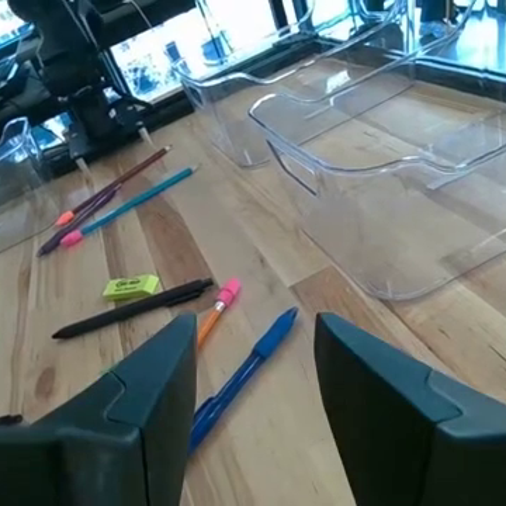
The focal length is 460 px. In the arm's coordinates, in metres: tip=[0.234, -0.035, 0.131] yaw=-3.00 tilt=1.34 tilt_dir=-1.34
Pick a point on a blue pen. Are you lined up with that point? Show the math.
Blue pen: pixel (243, 373)
Where the gripper would land, going straight down: below the image
Error right in the image ≈ -0.046 m
Error up in the image ≈ 0.112 m
Image right, in the arm's axes = (cos(yaw), sin(yaw)) = (cos(-3.00), sin(-3.00)) = (-0.990, -0.141)
Image up, in the arm's axes = (-sin(yaw), cos(yaw)) = (0.141, -0.990)
Move = error right * image right + error up * image up = -0.046 * (-0.990, -0.141) + 0.112 * (0.141, -0.990) = (0.061, -0.104) m
New position = tip + move = (0.234, -0.035) + (0.061, -0.104) = (0.295, -0.139) m
Length of the move = sqrt(0.061^2 + (-0.104)^2) = 0.121 m
Lined up (within 0.02 m)? 0.121 >= 0.02, so no
